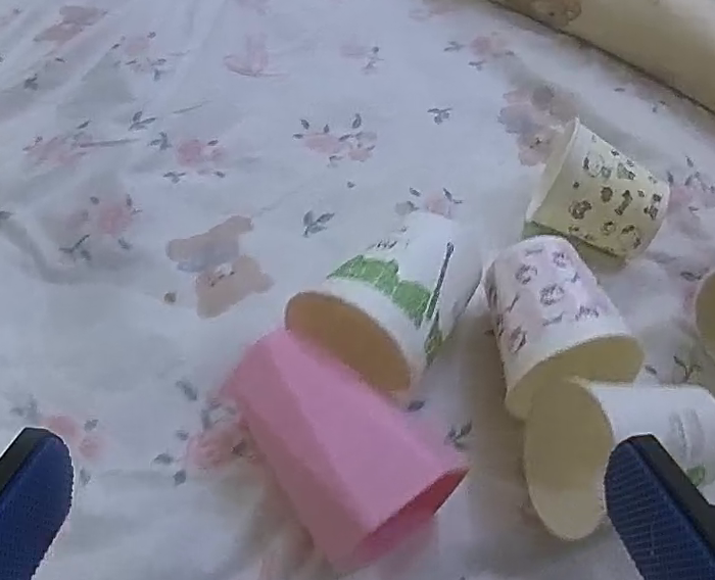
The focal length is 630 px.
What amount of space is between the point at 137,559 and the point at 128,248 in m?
0.173

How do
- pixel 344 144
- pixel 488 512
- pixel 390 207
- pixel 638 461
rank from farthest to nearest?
pixel 344 144
pixel 390 207
pixel 488 512
pixel 638 461

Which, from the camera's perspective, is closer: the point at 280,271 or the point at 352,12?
the point at 280,271

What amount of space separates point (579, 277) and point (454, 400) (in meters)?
0.085

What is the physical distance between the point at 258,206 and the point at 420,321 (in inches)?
5.81

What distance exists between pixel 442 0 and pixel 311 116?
19.6 cm

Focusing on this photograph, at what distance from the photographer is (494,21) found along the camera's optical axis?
19.05 inches

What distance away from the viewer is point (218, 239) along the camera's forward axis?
35.0 centimetres

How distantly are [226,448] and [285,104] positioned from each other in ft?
0.803

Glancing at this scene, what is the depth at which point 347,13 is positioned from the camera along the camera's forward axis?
49.1cm

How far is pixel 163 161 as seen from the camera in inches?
14.85

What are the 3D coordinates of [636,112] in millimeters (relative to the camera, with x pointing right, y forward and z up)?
(209, 423, 129)

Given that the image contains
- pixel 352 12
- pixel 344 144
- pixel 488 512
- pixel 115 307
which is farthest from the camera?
pixel 352 12

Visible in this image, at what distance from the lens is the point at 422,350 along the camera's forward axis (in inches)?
10.32

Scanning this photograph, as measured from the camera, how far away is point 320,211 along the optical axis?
369 millimetres

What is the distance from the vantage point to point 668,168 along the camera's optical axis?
39.1 cm

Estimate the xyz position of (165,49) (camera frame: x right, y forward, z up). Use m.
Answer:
(-0.145, 0.438, 0.182)

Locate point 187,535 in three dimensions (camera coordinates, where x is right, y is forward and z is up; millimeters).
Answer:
(-73, 254, -108)

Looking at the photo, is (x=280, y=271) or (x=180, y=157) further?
(x=180, y=157)

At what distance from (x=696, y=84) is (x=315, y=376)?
14.97 inches

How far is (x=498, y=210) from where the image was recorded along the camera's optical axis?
15.02 inches

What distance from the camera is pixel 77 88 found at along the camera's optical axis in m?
0.404

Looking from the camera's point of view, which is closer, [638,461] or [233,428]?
[638,461]
